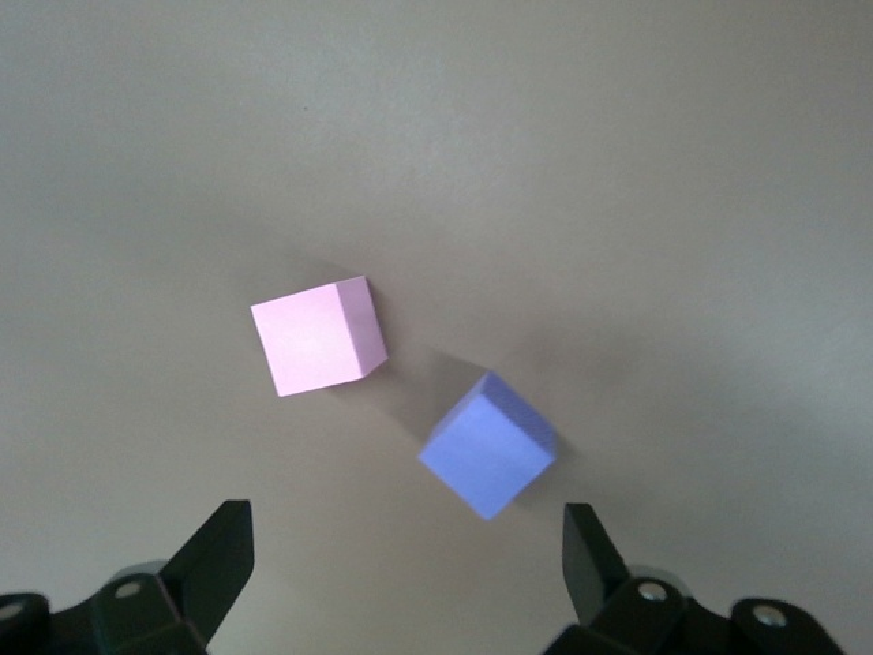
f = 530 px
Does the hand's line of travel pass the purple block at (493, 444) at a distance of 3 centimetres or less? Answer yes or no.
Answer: No.
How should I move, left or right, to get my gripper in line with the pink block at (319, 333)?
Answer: Left.
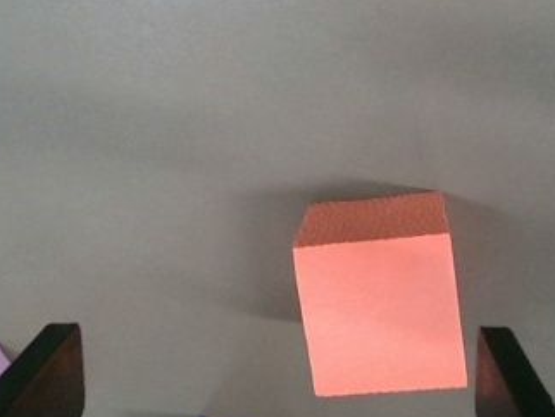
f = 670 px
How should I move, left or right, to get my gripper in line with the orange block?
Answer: Right.
